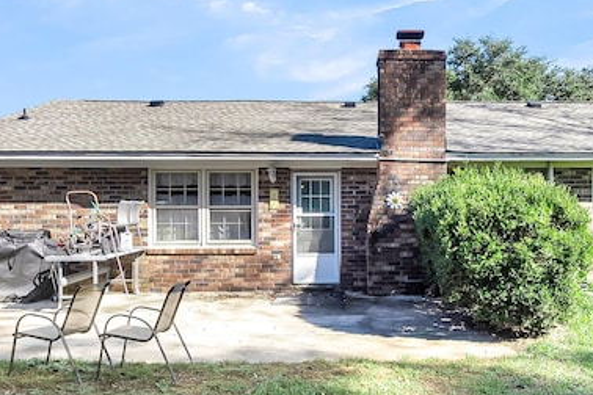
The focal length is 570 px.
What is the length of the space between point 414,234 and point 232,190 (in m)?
3.48

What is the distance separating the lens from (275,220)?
34.3ft

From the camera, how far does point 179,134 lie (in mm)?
11394

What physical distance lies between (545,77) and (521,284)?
1164 inches

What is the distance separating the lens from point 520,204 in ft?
20.5

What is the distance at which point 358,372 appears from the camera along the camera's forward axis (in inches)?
211

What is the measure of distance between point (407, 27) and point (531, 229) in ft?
17.1

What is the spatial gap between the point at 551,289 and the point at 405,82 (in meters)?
4.78

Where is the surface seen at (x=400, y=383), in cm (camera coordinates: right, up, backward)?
(93, -166, -498)

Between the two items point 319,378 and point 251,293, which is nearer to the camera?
point 319,378

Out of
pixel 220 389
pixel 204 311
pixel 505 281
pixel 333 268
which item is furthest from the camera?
pixel 333 268

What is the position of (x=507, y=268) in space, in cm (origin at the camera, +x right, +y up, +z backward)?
(238, -80, -619)

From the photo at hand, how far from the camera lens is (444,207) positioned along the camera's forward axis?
22.7 feet

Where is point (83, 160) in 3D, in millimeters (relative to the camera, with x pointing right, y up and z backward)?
(-3629, 631, -10210)

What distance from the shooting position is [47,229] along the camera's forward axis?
35.0ft

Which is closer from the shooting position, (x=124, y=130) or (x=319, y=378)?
(x=319, y=378)

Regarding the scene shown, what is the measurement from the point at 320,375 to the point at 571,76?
105ft

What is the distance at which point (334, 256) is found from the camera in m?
10.4

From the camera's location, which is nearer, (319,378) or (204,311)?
(319,378)

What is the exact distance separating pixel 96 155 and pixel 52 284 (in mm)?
2263

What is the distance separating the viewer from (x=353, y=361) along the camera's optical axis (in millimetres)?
5785

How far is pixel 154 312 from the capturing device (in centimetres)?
855

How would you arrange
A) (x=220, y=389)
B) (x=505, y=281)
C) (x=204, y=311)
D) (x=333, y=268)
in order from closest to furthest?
(x=220, y=389)
(x=505, y=281)
(x=204, y=311)
(x=333, y=268)
